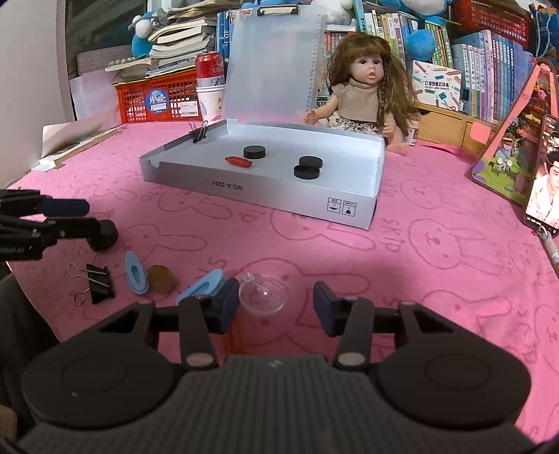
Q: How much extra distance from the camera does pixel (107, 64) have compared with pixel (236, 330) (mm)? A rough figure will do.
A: 453 millimetres
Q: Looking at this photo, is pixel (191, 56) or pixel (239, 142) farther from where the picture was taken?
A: Pixel (191, 56)
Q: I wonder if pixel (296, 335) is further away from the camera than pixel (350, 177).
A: No
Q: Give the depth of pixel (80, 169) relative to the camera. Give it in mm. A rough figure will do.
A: 398 millimetres
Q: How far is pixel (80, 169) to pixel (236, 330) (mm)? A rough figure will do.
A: 471 millimetres
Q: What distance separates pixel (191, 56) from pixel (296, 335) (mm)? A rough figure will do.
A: 667 millimetres
